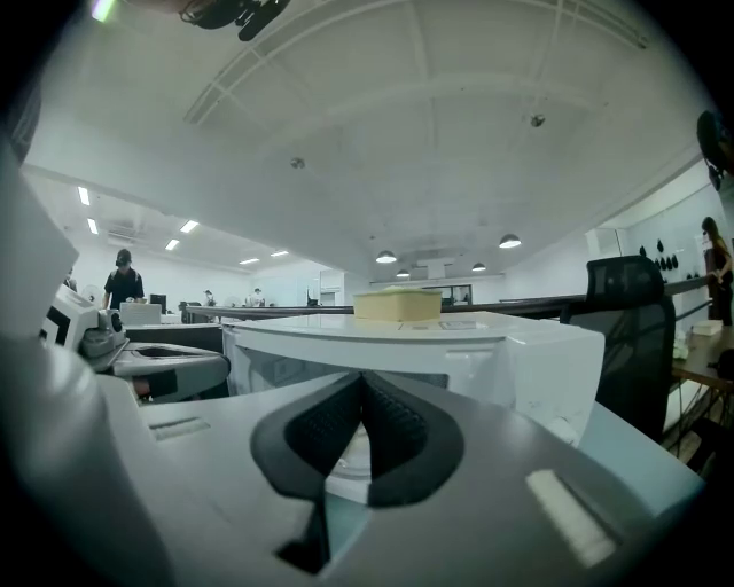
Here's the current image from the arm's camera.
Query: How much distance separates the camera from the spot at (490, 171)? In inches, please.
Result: 93.9
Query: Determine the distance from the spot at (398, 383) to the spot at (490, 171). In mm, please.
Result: 3917
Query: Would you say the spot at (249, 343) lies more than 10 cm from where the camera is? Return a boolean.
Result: true
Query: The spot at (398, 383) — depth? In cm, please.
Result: 9.0
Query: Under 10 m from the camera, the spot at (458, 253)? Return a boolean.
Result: true
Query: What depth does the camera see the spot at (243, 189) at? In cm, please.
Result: 219.6
